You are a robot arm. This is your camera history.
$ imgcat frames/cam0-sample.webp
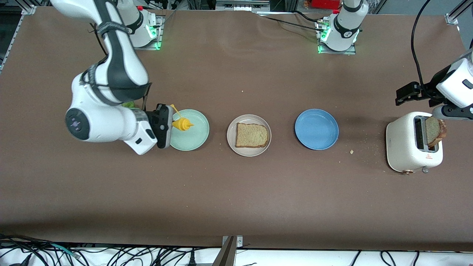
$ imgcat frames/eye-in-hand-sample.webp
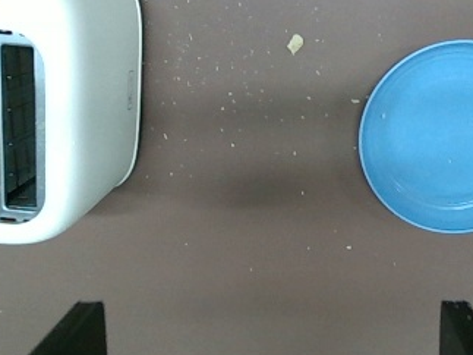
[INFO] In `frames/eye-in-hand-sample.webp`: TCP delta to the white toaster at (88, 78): 16.3 centimeters left, then 5.4 centimeters up, then 27.9 centimeters forward
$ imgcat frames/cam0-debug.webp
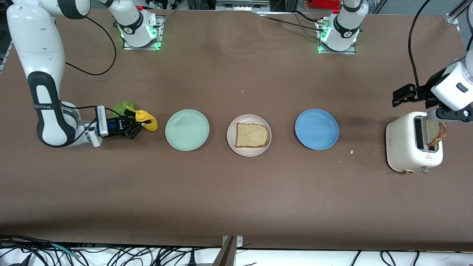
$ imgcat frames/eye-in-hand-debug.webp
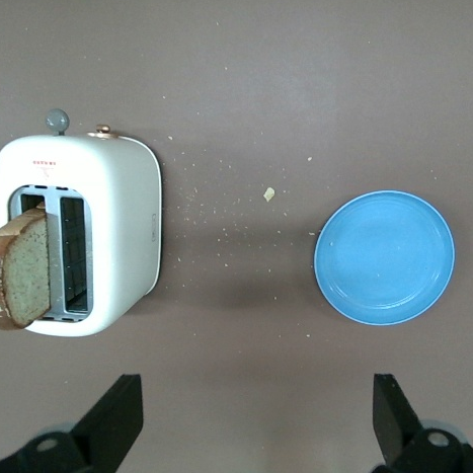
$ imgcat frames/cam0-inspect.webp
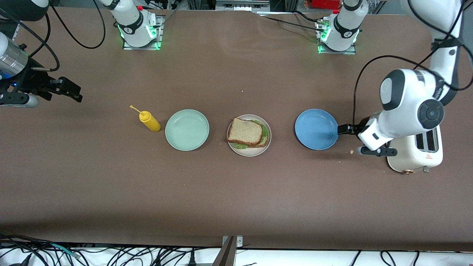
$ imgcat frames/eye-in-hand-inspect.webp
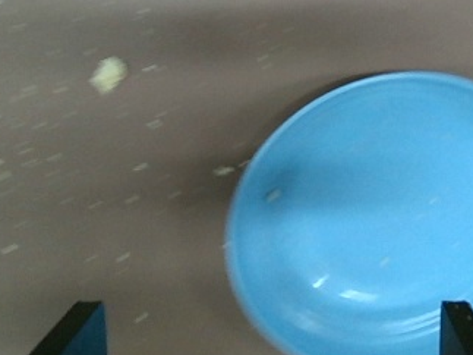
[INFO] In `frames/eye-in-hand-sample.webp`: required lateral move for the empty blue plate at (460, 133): Right
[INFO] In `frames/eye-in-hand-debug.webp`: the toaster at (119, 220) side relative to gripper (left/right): Left
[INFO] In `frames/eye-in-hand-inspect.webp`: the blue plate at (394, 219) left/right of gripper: Right
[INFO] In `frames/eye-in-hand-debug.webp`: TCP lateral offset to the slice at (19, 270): 24.4 centimeters left
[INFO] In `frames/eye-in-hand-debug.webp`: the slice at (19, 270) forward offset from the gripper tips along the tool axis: 21.1 centimeters
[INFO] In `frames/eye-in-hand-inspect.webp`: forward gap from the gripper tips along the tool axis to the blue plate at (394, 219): 18.3 centimeters
